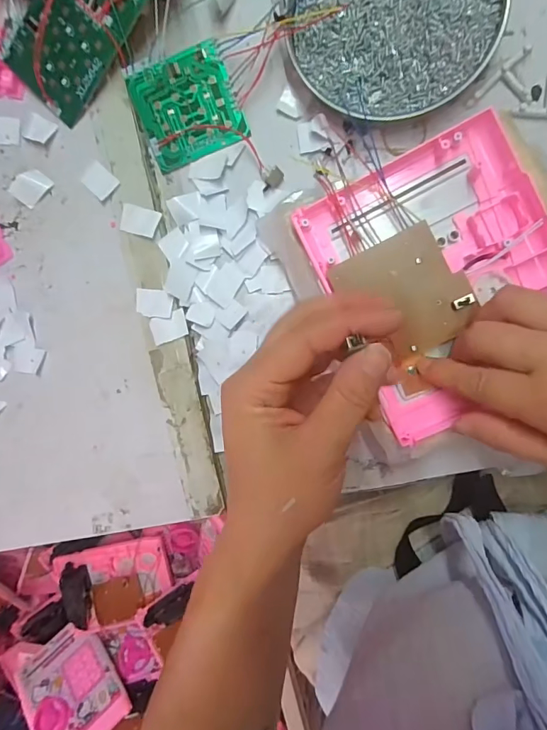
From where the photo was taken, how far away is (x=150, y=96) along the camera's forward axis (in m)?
0.32

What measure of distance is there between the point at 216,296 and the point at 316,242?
0.293 feet

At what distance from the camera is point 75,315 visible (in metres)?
0.35

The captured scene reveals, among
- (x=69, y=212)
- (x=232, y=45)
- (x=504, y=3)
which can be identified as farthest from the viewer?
(x=69, y=212)

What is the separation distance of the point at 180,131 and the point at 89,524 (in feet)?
1.02

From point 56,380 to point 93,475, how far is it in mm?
82

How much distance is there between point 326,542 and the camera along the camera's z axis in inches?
15.68

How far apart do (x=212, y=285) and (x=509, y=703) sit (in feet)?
0.95

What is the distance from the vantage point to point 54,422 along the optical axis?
355 millimetres

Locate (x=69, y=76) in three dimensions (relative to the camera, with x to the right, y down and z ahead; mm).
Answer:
(-150, -212, 323)

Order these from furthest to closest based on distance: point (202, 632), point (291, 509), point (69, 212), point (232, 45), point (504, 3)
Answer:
point (69, 212) > point (232, 45) > point (504, 3) > point (202, 632) > point (291, 509)

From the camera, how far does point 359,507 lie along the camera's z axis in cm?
37.5

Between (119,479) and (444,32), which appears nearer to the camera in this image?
(444,32)

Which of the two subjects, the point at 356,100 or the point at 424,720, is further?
the point at 356,100

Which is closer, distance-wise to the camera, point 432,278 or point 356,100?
point 432,278

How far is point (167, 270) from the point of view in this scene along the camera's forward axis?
12.90 inches

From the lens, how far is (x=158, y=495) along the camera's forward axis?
0.34 meters

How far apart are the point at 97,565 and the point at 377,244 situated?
64.8 cm

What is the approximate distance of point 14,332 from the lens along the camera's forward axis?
35.5 centimetres

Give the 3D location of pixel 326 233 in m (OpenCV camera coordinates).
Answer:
(0.034, -0.085, 0.286)

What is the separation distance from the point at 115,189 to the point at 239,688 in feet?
1.14

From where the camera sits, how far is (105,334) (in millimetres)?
342

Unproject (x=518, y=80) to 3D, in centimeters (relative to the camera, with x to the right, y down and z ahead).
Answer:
(16.1, -18.7, 29.0)
